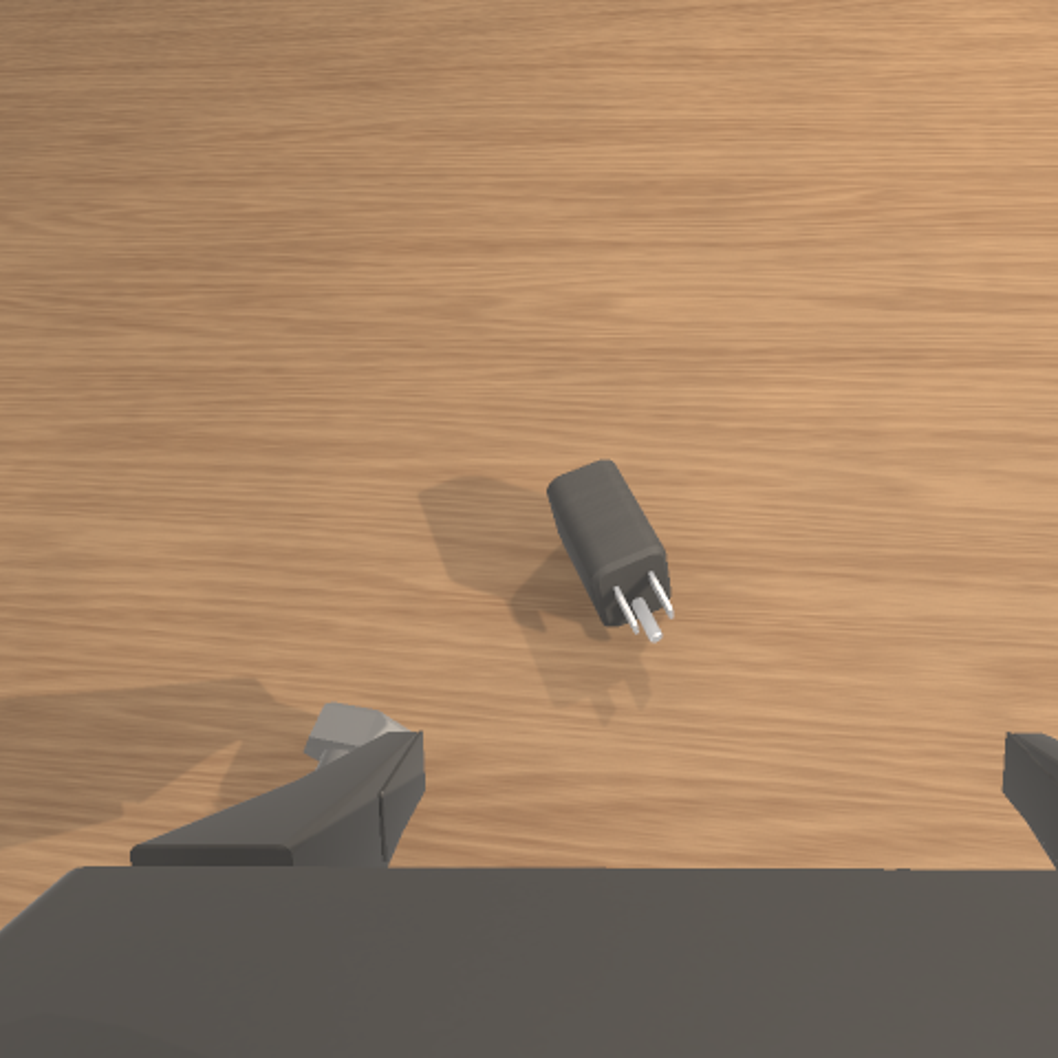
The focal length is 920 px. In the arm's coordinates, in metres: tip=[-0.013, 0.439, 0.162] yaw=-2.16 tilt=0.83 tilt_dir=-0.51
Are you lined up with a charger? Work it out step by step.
Charger: at (611, 545)
Where the gripper would land if lowered vertically: (729, 936)
Offset right in the picture ≈ -0.032 m
Offset up in the picture ≈ 0.113 m
Picture right, in the arm's axes = (cos(yaw), sin(yaw)) = (cos(-2.16), sin(-2.16)) = (-0.556, -0.831)
Picture up, in the arm's axes = (-sin(yaw), cos(yaw)) = (0.831, -0.556)
Move = offset right × picture right + offset up × picture up = -0.032 × (-0.556, -0.831) + 0.113 × (0.831, -0.556) = (0.112, -0.036) m
New position = tip + move = (-0.013, 0.439) + (0.112, -0.036) = (0.099, 0.403) m
Length of the move = √(0.112² + (-0.036)²) = 0.118 m
Lined up (within 0.02 m)? 0.118 ≥ 0.02, so no
